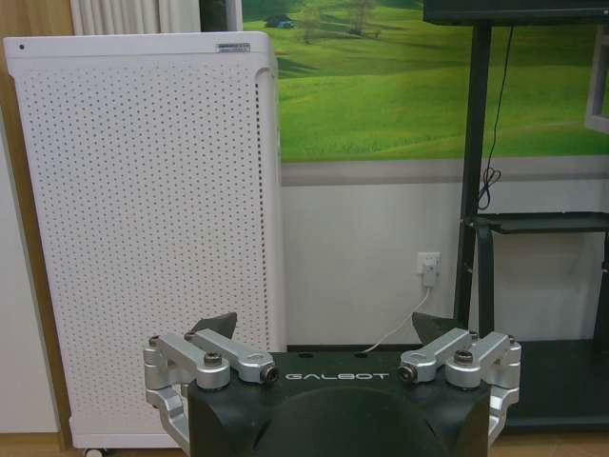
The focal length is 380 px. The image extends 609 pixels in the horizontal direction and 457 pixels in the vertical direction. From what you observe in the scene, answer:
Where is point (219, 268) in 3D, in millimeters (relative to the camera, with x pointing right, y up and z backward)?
(-200, -78, -867)

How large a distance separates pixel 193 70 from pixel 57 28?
0.563 meters

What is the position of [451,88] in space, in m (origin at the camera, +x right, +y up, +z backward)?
(0.487, 0.493, -1.254)

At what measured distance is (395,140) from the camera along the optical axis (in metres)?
1.300

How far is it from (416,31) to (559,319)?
46.82 inches

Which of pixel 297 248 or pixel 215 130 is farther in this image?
pixel 297 248

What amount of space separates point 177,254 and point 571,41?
1.384 metres

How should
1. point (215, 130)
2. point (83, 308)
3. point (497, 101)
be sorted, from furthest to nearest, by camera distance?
point (497, 101) > point (83, 308) > point (215, 130)

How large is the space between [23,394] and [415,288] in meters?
1.263

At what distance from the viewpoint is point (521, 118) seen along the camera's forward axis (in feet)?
4.167

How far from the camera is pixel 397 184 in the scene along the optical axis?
4.382 feet

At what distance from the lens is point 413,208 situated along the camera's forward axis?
135.4cm

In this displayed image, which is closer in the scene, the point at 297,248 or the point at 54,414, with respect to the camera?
the point at 54,414

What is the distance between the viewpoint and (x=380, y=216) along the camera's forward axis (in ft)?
4.477

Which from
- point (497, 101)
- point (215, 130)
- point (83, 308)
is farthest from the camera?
point (497, 101)

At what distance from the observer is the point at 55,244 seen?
86.4 cm

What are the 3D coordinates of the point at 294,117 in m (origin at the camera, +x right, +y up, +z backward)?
(-0.040, 0.402, -1.289)

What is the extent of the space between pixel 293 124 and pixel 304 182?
7.98 inches

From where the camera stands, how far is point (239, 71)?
77.0 centimetres

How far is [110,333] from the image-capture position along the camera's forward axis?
0.914 meters

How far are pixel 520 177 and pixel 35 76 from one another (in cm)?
143.2

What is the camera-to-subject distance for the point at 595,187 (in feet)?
4.329

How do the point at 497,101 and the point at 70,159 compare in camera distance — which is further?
the point at 497,101
